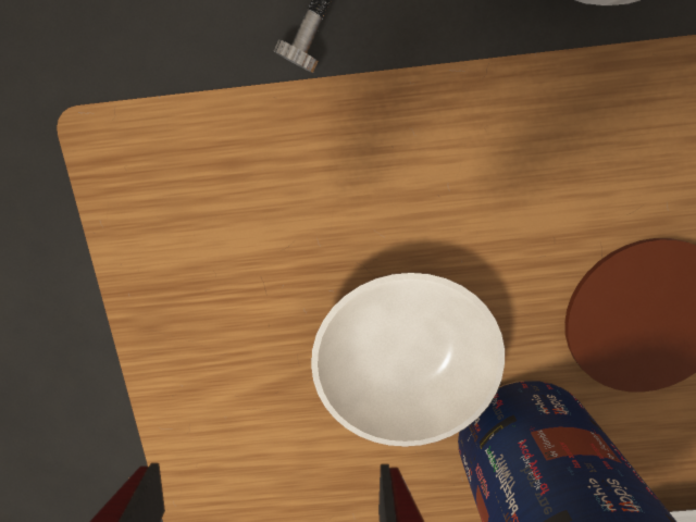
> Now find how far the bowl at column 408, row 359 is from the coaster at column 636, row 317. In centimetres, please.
Approximately 12.1 cm
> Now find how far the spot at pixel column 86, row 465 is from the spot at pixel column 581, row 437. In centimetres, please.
Approximately 27.1 cm
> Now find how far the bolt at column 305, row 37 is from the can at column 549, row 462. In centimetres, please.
Approximately 20.8 cm
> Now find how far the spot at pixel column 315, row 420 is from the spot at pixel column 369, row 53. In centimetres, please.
Approximately 19.5 cm
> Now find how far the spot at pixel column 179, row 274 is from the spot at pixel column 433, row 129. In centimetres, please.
Approximately 14.6 cm
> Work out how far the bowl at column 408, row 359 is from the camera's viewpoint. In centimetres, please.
Approximately 25.6 cm
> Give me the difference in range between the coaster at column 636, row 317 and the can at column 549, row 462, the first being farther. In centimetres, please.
Approximately 4.8 cm
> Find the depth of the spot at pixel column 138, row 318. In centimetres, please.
Approximately 25.4 cm
